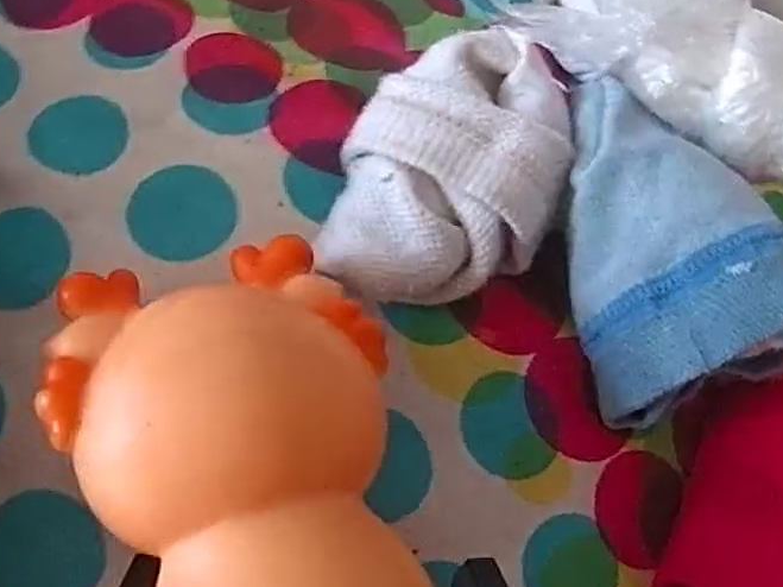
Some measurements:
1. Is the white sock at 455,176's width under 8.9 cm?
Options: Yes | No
Yes
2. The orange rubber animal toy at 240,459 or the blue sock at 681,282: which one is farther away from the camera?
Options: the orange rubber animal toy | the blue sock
the blue sock
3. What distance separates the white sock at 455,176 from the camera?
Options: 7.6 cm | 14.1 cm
14.1 cm
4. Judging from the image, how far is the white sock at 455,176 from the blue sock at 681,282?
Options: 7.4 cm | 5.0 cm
5.0 cm
